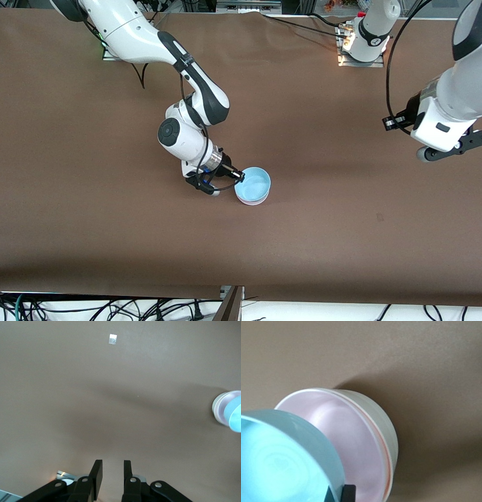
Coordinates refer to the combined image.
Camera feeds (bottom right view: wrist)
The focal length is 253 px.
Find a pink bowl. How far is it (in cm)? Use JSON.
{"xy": [358, 446], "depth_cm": 23.8}
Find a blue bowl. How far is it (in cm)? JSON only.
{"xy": [247, 479], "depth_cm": 18.7}
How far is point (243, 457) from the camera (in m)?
0.182
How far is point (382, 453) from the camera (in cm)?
19.3
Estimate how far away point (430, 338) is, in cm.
19.5
